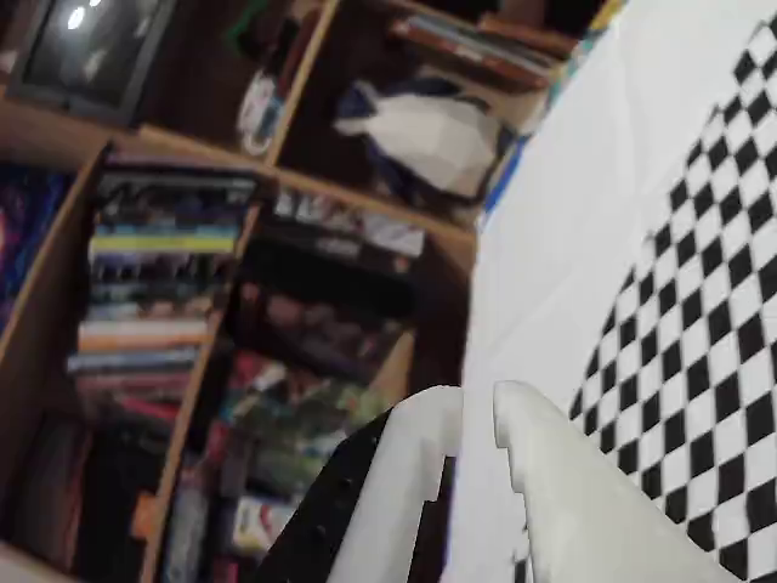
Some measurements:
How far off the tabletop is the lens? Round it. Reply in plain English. The camera is at 20 cm.
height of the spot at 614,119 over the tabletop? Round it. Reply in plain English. Its height is 0 cm.
